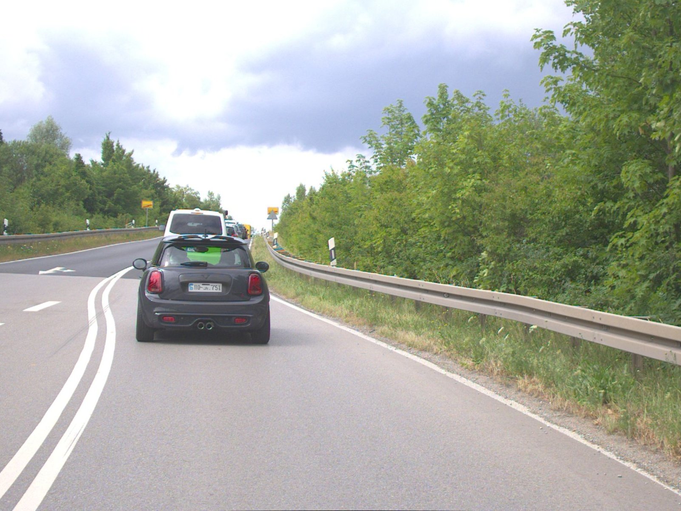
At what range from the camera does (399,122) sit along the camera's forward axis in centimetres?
3910

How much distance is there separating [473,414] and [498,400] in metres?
1.18

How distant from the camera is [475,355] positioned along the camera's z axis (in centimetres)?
1698

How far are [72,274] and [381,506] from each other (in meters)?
30.5

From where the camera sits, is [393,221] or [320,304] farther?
[393,221]

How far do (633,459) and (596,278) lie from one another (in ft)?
34.9

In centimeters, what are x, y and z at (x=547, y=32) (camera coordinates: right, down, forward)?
(269, -287, 1890)

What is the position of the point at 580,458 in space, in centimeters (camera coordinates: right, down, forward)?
(163, 136, 988)

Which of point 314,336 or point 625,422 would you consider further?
point 314,336

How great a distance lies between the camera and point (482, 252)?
26.9m

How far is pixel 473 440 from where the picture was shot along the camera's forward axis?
10625mm

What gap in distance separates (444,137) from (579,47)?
799 cm

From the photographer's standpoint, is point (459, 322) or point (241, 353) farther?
point (459, 322)

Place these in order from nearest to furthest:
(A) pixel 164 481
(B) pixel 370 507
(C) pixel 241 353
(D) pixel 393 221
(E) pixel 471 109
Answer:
(B) pixel 370 507 → (A) pixel 164 481 → (C) pixel 241 353 → (E) pixel 471 109 → (D) pixel 393 221

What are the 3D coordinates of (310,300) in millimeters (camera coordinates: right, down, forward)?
(-632, 923, 30275)

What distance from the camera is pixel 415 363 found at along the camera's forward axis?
16830mm

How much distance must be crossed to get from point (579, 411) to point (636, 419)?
1.58 meters

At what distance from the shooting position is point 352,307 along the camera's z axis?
26.0 meters

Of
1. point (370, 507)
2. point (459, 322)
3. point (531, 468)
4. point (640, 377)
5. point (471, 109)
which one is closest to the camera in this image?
point (370, 507)

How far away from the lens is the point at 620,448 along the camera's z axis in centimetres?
1028

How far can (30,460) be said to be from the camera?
9466 millimetres

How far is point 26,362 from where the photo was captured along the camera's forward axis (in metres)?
15.9

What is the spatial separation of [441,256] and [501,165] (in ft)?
11.8
